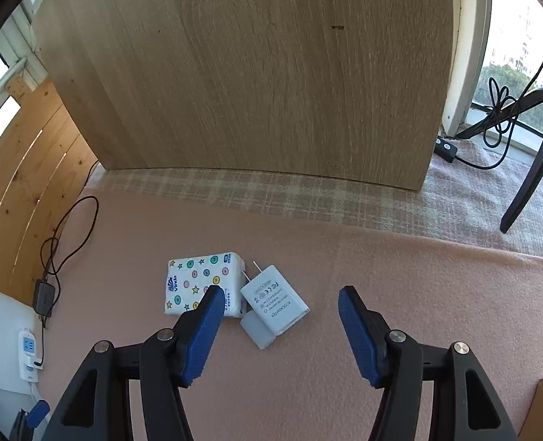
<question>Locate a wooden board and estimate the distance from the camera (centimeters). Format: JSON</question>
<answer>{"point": [257, 75], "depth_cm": 16.9}</answer>
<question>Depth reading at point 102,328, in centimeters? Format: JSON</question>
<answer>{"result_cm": 22.5}</answer>
